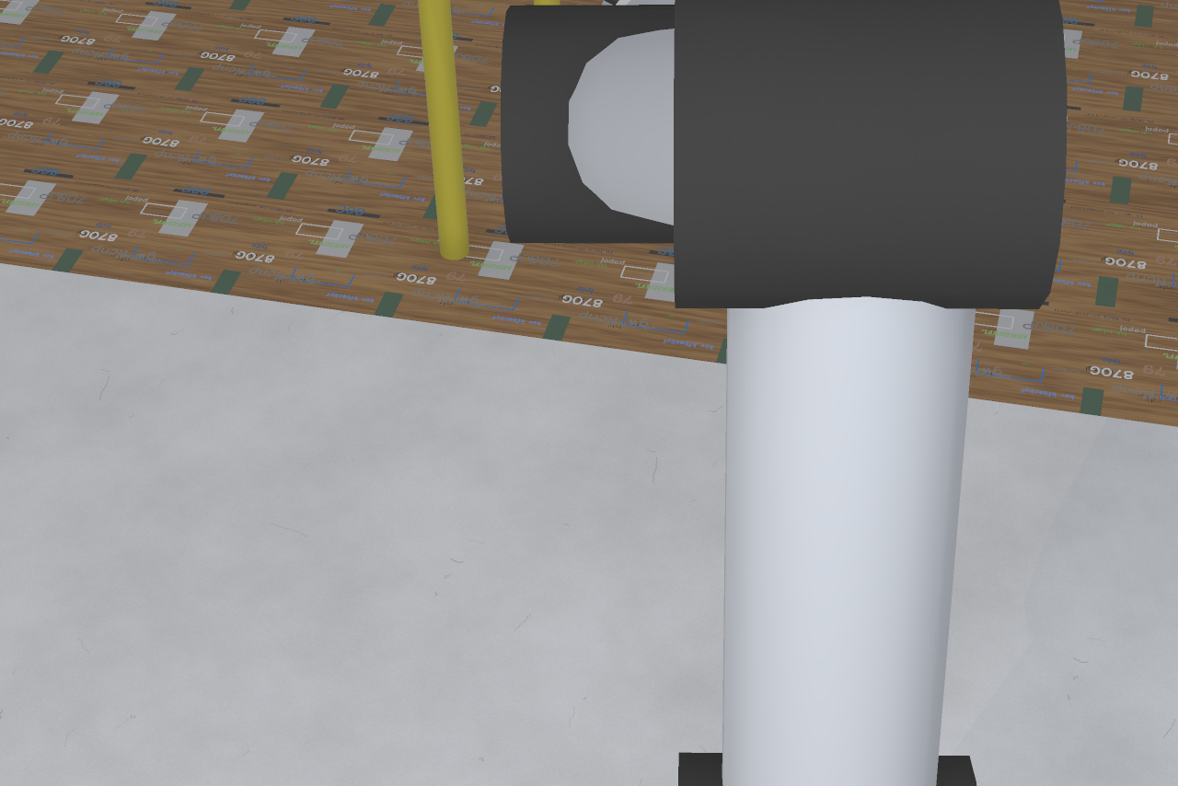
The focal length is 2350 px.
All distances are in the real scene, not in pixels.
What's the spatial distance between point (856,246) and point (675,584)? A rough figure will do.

41 centimeters

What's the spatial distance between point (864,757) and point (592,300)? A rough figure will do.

162 centimeters

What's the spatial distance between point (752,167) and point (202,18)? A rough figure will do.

217 centimeters

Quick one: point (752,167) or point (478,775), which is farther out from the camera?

Point (478,775)

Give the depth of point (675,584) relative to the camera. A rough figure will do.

87 centimeters

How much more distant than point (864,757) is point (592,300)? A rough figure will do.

161 centimeters

